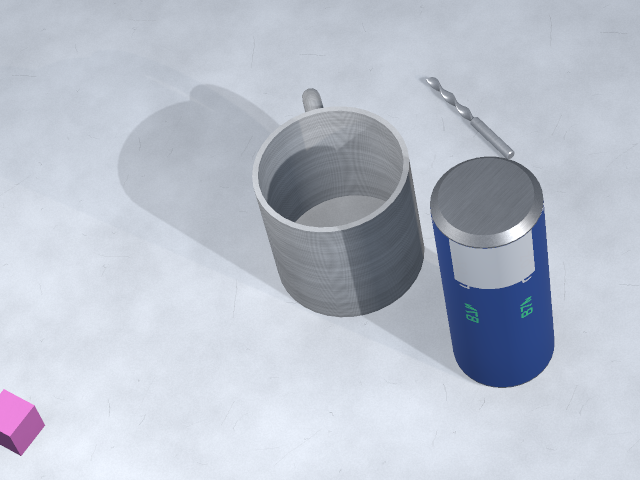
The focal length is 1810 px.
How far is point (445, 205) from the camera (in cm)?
84.4
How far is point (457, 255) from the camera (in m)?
0.85
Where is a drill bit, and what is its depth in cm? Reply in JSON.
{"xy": [474, 120], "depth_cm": 103.6}
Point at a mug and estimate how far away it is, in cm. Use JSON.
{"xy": [338, 189], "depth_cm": 101.5}
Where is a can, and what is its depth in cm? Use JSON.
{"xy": [494, 270], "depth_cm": 84.7}
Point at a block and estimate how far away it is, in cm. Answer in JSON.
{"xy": [18, 422], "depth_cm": 94.4}
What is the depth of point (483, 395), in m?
0.94
